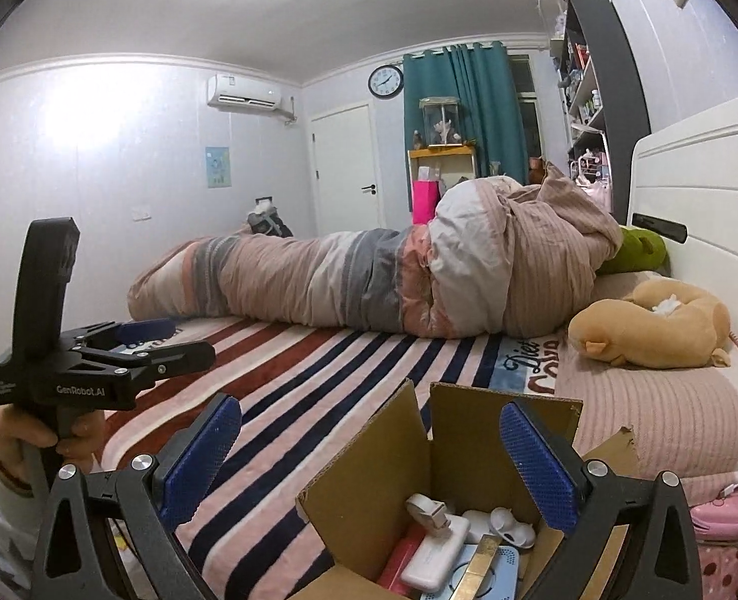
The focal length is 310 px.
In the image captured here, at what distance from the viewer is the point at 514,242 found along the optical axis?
1.855ft

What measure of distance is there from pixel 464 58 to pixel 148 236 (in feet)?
10.658

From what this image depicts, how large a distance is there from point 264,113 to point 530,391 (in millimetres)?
3519

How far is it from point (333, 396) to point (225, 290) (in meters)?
0.557

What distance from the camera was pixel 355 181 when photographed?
3.350 meters

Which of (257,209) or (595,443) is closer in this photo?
(595,443)

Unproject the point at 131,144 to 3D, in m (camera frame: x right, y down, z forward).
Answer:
(-1.866, -1.247, 1.679)

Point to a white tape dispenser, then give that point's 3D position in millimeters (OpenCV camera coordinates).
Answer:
(425, 508), at (47, 170, 209)

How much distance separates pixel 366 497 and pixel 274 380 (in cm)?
44.6

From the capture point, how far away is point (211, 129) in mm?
2316

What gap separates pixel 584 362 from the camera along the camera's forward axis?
42.8 cm

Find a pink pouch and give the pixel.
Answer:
[725, 514]

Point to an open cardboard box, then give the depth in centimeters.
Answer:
(362, 496), 19.1 centimeters

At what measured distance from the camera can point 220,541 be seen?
0.242 metres

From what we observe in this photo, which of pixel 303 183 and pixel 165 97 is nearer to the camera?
pixel 165 97

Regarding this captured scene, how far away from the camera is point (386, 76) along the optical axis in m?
2.727

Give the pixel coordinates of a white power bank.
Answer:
(435, 556)

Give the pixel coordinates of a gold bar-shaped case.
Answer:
[471,584]

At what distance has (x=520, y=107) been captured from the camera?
230.2cm

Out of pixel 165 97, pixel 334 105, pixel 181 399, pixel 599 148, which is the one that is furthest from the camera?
pixel 334 105

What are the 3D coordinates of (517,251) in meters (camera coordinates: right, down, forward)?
(0.298, -0.100, 0.571)

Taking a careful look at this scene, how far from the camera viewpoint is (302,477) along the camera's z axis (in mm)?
354
